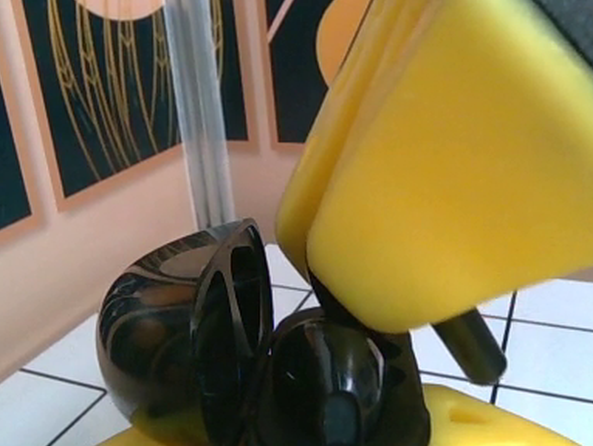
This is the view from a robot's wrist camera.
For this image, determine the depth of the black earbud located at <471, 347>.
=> 81 mm.
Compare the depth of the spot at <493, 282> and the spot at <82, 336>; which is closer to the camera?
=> The spot at <493, 282>.
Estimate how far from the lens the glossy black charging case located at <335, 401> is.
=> 61 mm.
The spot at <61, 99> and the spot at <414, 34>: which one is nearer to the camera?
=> The spot at <414, 34>.
